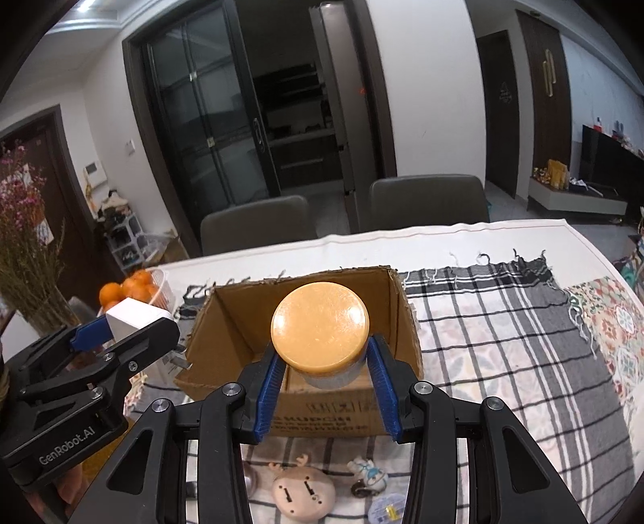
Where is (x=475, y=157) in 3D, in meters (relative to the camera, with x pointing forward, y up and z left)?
(1.168, 0.723, -0.898)

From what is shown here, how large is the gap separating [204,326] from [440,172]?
145.2 centimetres

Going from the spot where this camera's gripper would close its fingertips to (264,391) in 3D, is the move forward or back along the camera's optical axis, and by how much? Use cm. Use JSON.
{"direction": "back", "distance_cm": 5.1}

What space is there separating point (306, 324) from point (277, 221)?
61.5 centimetres

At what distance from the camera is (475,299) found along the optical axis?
0.394 m

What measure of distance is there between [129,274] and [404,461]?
84.00 inches

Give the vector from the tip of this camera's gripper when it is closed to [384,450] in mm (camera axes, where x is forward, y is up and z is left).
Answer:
(111, -172, -70)

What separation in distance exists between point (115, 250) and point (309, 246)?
5.719 ft

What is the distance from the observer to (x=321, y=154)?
119.96 inches

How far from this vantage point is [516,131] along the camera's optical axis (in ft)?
5.911

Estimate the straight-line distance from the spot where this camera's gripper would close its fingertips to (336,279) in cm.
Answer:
16.2

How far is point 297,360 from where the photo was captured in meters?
0.089

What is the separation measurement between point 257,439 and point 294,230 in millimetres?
639

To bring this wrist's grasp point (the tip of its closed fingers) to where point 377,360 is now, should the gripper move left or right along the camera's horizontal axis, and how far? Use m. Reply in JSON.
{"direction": "right", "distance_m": 0.020}

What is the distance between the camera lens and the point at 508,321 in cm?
33.8

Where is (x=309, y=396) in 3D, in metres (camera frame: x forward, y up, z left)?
(0.173, -0.089, 0.012)

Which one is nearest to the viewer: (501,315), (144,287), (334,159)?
(501,315)

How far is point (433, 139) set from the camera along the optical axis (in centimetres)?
114.3

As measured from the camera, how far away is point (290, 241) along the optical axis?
68.7 centimetres

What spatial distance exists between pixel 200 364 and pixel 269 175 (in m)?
1.419

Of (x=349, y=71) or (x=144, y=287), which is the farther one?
(x=349, y=71)

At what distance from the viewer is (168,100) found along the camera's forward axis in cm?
108.0

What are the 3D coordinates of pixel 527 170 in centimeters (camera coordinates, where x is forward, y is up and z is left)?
(182.7, 115.8, -217.0)

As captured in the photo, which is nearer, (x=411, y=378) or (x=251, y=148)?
(x=411, y=378)

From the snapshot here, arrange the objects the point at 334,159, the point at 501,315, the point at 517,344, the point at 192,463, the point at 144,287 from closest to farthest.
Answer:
1. the point at 192,463
2. the point at 517,344
3. the point at 501,315
4. the point at 144,287
5. the point at 334,159

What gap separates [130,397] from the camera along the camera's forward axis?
339 mm
